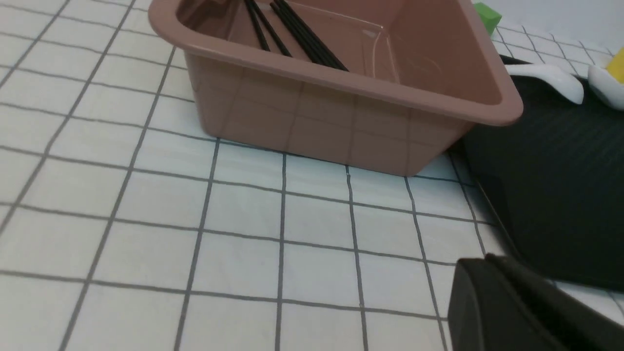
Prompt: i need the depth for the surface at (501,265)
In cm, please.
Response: 10.8 cm

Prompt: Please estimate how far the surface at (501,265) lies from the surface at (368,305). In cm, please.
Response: 14.9 cm

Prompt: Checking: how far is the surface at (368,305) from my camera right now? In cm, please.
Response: 24.8 cm

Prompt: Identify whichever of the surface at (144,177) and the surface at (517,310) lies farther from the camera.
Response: the surface at (144,177)

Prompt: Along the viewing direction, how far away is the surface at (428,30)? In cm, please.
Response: 40.2 cm

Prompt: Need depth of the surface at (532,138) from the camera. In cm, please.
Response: 41.5 cm

